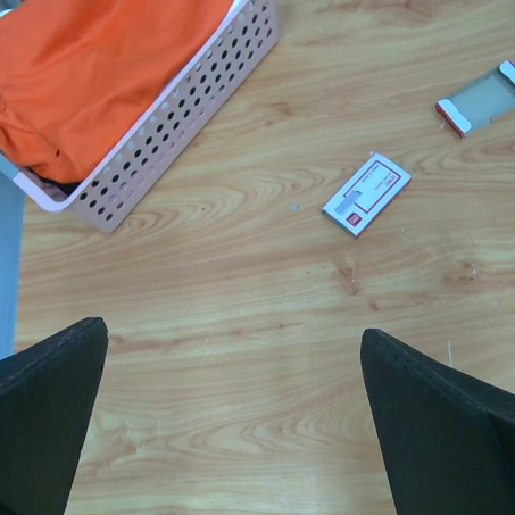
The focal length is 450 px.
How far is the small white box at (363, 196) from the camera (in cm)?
38.3
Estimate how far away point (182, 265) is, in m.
0.411
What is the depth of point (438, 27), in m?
0.415
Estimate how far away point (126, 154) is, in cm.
38.0
